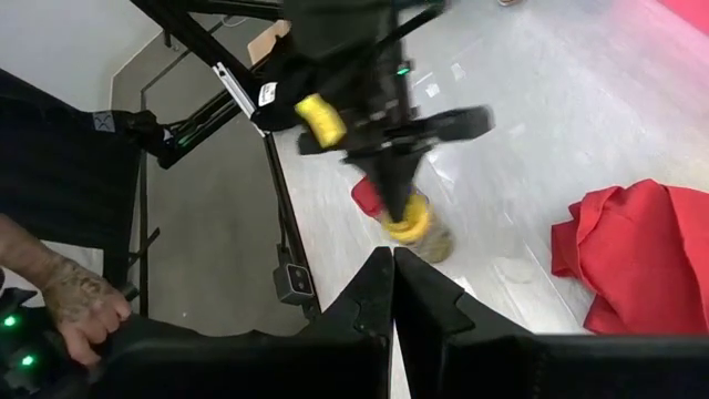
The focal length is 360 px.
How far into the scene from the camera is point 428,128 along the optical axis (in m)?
0.302

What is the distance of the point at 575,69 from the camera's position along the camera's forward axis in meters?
0.447

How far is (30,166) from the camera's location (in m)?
2.044

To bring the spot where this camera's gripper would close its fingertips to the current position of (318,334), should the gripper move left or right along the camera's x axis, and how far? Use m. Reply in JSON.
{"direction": "left", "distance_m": 0.017}

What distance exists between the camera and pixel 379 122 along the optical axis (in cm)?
27.5

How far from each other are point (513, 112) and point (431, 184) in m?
0.140

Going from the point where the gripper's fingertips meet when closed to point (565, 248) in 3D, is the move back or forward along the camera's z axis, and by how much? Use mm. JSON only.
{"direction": "forward", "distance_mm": 245}

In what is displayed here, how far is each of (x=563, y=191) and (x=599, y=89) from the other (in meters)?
0.136

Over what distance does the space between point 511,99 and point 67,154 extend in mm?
2735

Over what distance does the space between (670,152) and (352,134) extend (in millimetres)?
336

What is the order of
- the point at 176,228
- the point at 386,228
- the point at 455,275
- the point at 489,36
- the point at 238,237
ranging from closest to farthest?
the point at 386,228 < the point at 455,275 < the point at 489,36 < the point at 238,237 < the point at 176,228

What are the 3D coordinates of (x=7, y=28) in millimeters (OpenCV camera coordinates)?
(-2372, -1152, 2393)

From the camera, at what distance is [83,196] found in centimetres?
224.3

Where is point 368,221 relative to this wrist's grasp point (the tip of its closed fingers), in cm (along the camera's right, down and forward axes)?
(-0.1, 1.0, 40.3)

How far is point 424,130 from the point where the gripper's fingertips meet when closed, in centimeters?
21.4

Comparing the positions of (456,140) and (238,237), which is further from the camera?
(238,237)

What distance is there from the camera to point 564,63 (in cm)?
45.7

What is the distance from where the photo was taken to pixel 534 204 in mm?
414

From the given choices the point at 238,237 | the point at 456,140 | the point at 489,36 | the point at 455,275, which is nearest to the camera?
the point at 456,140

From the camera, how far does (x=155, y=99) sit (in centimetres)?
289.5

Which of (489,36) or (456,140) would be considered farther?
(489,36)

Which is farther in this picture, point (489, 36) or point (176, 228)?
point (176, 228)

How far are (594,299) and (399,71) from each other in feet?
0.951

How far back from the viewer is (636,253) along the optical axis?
327 millimetres

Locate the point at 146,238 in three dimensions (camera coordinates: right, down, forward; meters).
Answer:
(-1.408, 0.250, 2.340)

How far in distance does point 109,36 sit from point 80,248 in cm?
173.1

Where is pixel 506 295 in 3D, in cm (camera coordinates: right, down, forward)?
(15.9, 10.4, 39.3)
